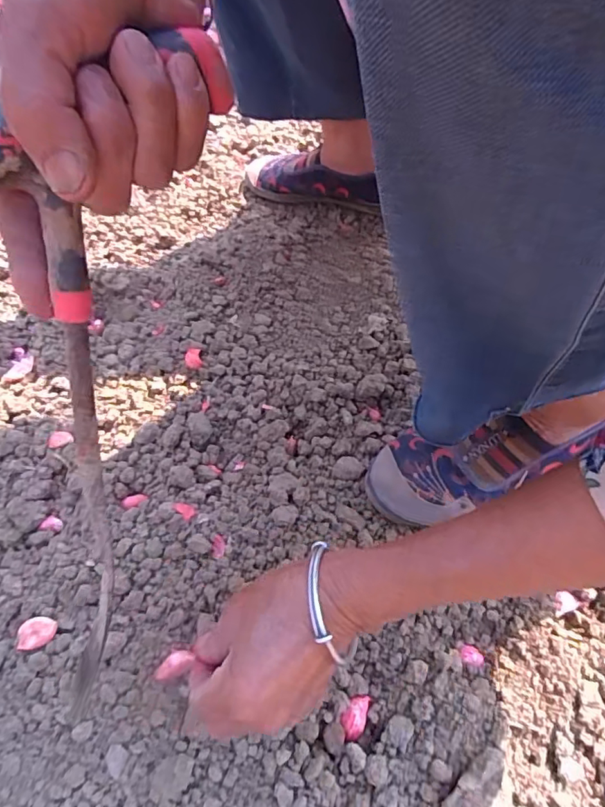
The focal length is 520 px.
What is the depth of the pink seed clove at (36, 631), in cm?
39.3
